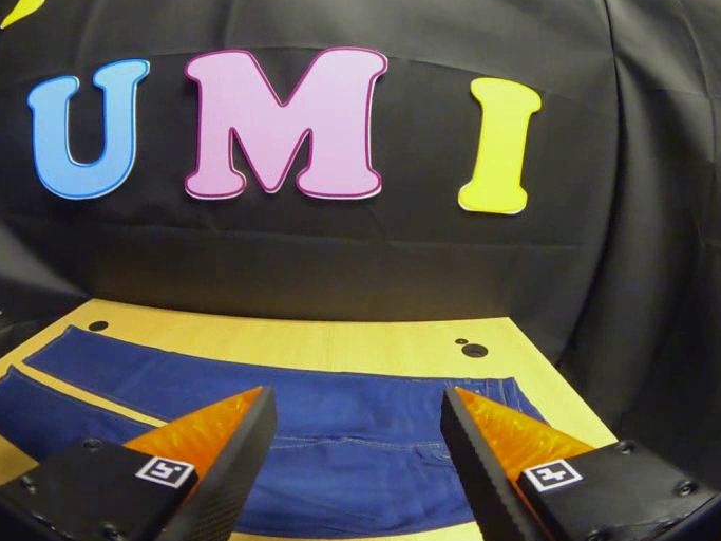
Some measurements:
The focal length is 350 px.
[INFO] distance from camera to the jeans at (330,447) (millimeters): 377
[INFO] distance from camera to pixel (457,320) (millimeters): 743
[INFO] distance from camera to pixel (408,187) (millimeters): 562
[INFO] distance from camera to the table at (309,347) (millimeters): 614
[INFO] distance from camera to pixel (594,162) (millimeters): 576
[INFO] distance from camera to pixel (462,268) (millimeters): 665
